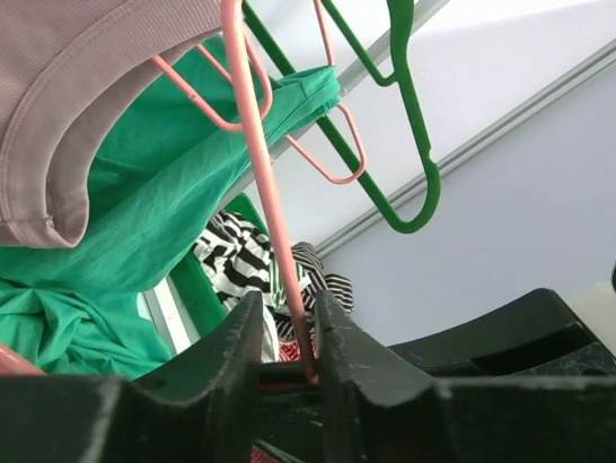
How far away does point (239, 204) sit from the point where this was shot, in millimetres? 840 millimetres, roughly.
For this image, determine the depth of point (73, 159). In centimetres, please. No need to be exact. About 26 centimetres.
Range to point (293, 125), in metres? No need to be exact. Point (293, 125) sits about 0.32 metres away.
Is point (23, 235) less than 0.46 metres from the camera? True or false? true
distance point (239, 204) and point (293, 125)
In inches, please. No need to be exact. About 21 inches.
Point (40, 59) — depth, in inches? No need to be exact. It's about 8 inches away.
